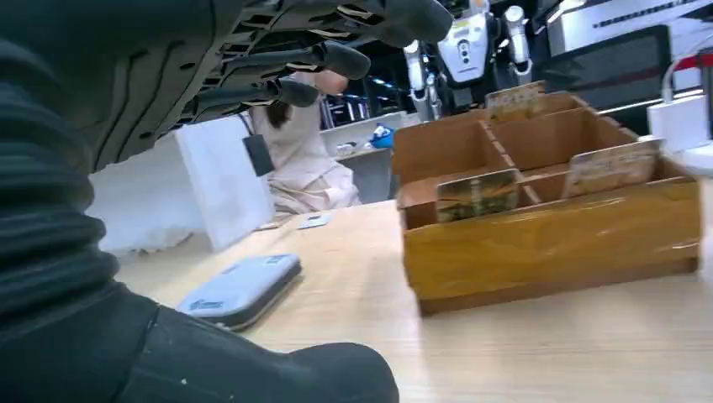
Say the depth of the point at column 127, row 265. Use centimetres.
70.0

How far away from the viewer does the divided wooden box at pixel column 546, row 243 sit in centimetres?
26.4

Please report the distance between the lens and the point at column 454, row 265. Use centimetres.
27.3

